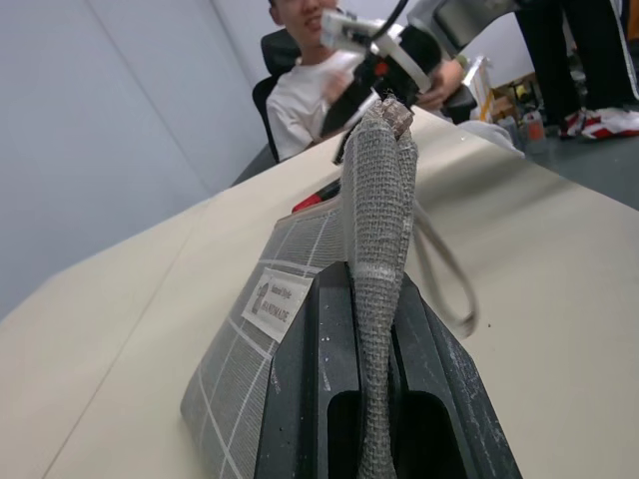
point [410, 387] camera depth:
60 mm
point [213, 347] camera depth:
212 mm
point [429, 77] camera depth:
316 mm
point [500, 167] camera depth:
317 mm
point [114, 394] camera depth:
298 mm
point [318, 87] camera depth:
998 mm
